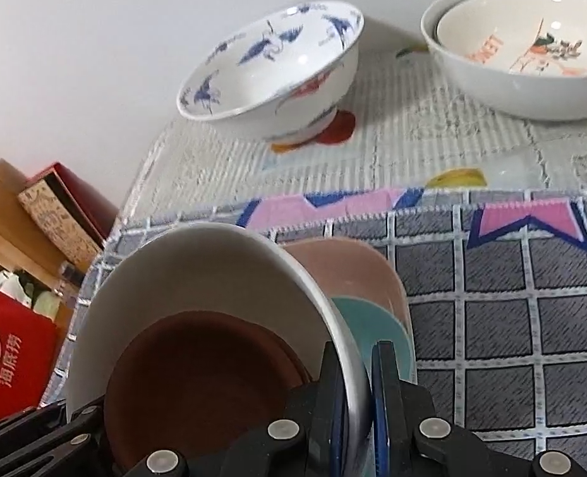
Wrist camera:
i need the depth for pixel (x=569, y=129)
Measure in m. Answer in JSON.
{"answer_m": 0.231}
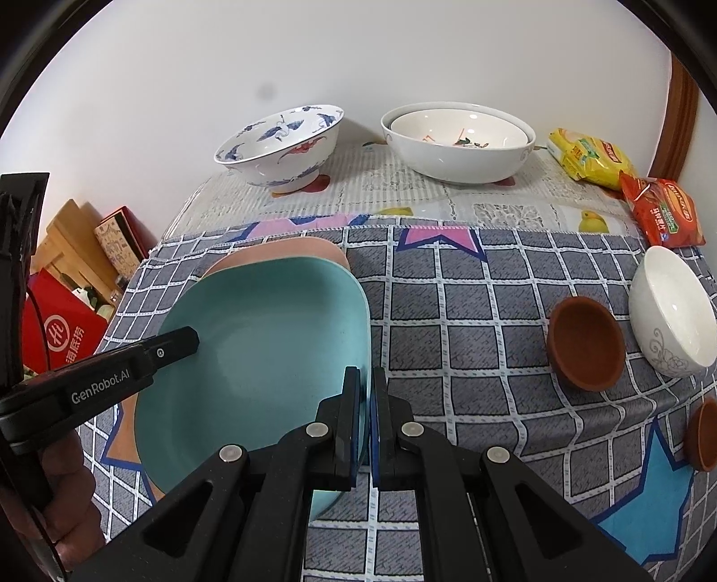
i need the depth for pixel (x=332, y=336)
Measure in m. Answer in JSON.
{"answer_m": 0.153}
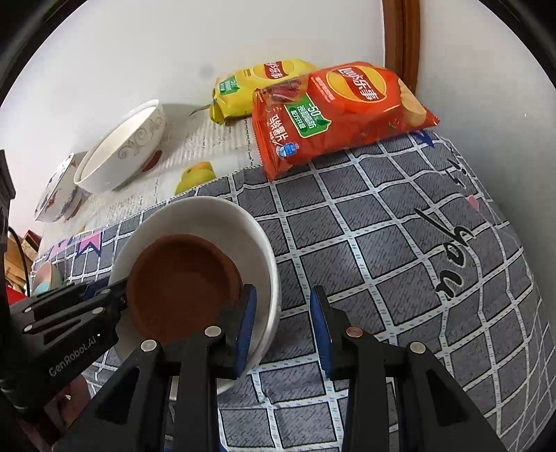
i need the depth for pixel (x=286, y=216)
Measure in m. Answer in JSON.
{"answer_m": 0.177}
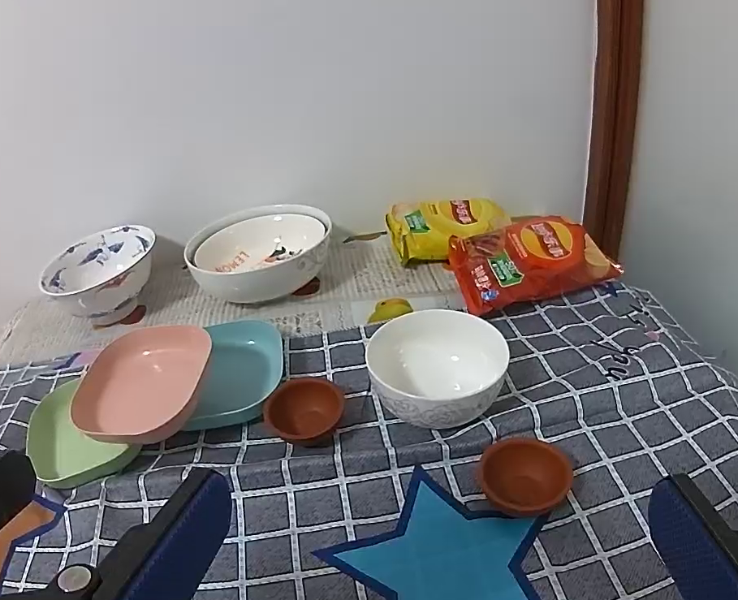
i need the depth for pixel (x=715, y=209)
Measure in m. Answer in JSON.
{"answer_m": 0.524}
